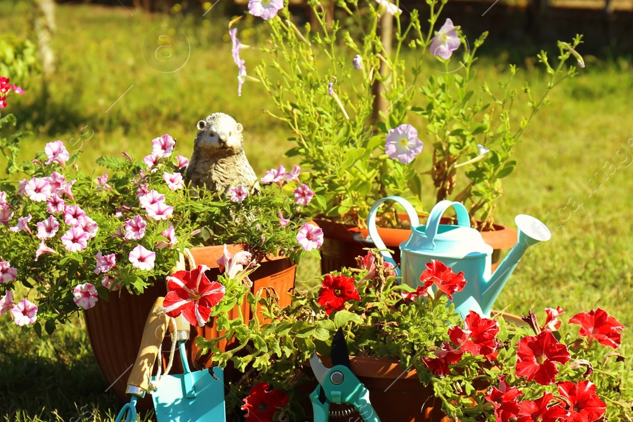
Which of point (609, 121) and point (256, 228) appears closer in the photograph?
point (256, 228)

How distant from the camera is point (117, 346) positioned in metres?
2.17

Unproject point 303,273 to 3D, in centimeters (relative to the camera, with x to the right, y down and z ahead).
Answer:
(-4, 21, 327)

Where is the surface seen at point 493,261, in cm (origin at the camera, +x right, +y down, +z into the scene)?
(51, 15, 277)

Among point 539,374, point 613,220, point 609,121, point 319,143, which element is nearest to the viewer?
point 539,374

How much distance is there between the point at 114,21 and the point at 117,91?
2745mm

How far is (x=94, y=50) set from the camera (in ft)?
21.9

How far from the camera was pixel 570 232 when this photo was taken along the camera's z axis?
3713 millimetres

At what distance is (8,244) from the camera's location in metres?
2.04

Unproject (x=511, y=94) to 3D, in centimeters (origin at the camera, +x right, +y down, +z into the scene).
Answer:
(50, -30, 246)

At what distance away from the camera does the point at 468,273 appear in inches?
84.0

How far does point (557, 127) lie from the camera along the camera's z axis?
5.34 meters

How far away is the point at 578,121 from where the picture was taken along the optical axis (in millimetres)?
5432

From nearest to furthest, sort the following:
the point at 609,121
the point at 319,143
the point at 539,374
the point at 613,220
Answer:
the point at 539,374 < the point at 319,143 < the point at 613,220 < the point at 609,121

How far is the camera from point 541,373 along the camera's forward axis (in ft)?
6.26

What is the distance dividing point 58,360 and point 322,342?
0.88 metres

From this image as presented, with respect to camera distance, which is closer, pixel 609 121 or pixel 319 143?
pixel 319 143

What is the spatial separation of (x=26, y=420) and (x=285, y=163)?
2.48m

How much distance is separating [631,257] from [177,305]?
204cm

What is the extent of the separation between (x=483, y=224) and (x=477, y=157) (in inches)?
7.3

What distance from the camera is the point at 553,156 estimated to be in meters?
4.82

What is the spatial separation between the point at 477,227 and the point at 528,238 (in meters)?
0.41
